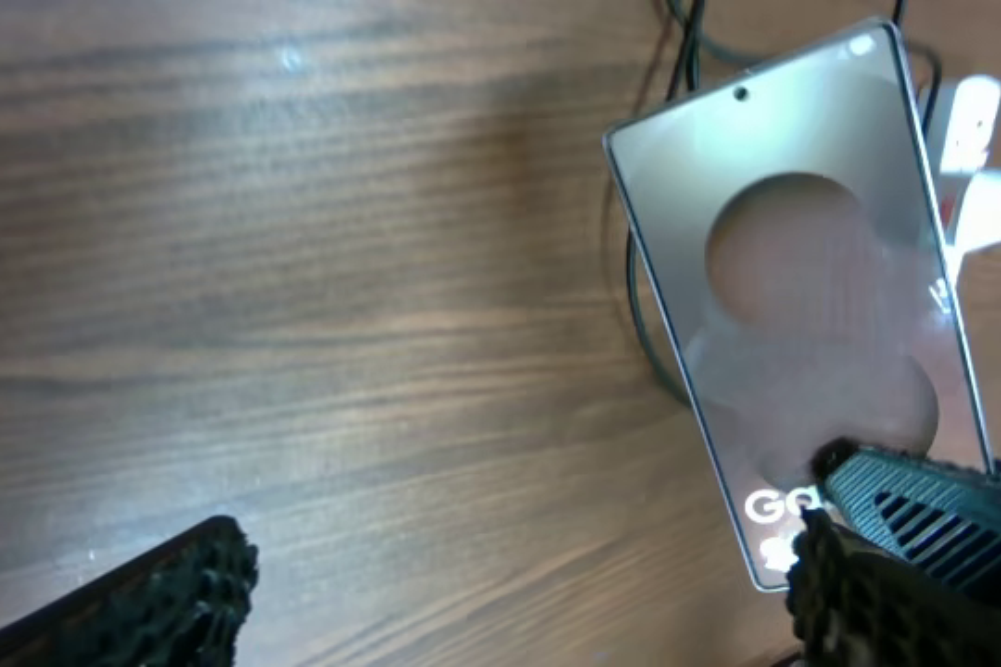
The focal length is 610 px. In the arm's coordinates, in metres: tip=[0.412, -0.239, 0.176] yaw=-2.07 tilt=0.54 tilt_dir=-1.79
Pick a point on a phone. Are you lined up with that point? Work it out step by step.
Phone: pixel (772, 173)
Where the gripper would land: (303, 293)
Error right in the image ≈ 0.103 m
Error up in the image ≈ 0.054 m
Image right, in the arm's axes = (cos(yaw), sin(yaw)) = (cos(-2.07), sin(-2.07)) = (-0.479, -0.878)
Image up, in the arm's axes = (-sin(yaw), cos(yaw)) = (0.878, -0.479)
Move = error right * image right + error up * image up = 0.103 * (-0.479, -0.878) + 0.054 * (0.878, -0.479) = (-0.002, -0.116) m
Target = tip + move = (0.412, -0.239) + (-0.002, -0.116) = (0.410, -0.355) m
Length of the move = sqrt((-0.002)^2 + (-0.116)^2) = 0.116 m
Lined up (within 0.02 m)? 0.116 >= 0.02, so no
